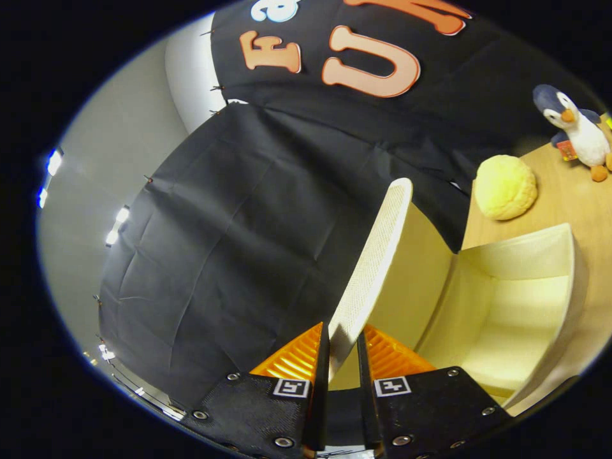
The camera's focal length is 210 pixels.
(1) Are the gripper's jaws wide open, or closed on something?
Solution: The gripper is closed on the edge of a cream-coloured panel.
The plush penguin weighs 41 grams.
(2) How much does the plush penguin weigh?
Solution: 41 grams
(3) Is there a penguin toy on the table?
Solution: Yes, a plush penguin is sitting on the table.
(4) what is distance of the spot at [238, 245] to the camera
In cm, please.
Solution: 79.3cm
(5) Which is further off, the spot at [171, 255] or the spot at [222, 357]?
Solution: The spot at [171, 255]
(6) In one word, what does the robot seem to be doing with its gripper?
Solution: Grasping
(7) Taking depth into account, what's the distance between the black cloth wall located at [235, 243] and the spot at [478, 322] in cm?
Solution: 81.1cm
(8) Along the camera's viewing axis, how much farther is the black cloth wall located at [235, 243] than the round yellow plush ball located at [506, 187] in cm?
Solution: 51.5cm
